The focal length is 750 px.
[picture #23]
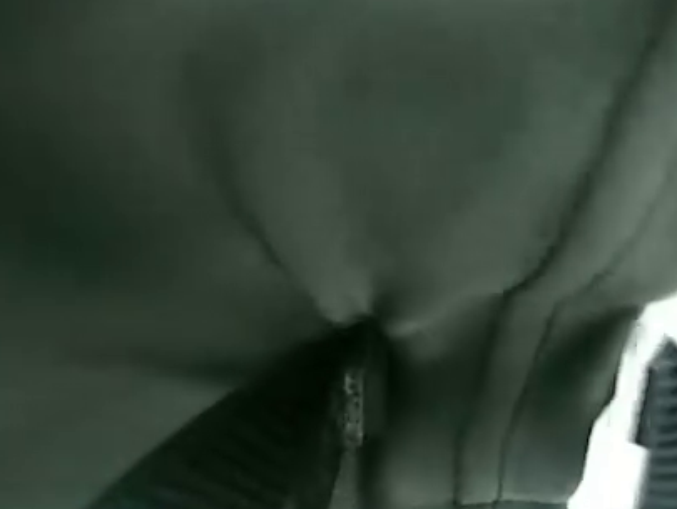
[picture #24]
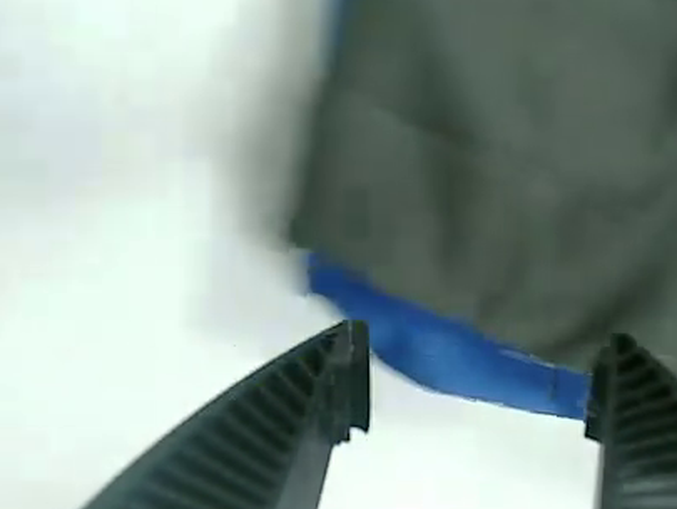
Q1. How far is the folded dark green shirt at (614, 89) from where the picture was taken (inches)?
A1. 7.2

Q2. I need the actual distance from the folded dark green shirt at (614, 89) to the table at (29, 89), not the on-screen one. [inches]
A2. 6.3

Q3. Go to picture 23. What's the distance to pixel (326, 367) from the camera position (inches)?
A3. 4.8

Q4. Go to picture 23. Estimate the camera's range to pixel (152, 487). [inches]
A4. 3.7

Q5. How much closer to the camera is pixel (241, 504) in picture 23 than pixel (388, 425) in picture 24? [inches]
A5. 5.5

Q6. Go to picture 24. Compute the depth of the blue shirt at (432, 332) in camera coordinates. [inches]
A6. 7.5

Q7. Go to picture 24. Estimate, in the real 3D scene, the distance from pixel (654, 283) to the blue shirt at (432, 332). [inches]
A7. 2.2

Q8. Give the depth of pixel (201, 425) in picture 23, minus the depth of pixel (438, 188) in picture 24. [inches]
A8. -2.8

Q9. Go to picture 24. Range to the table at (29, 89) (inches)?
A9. 8.7

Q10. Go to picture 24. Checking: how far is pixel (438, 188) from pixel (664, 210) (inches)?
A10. 2.3

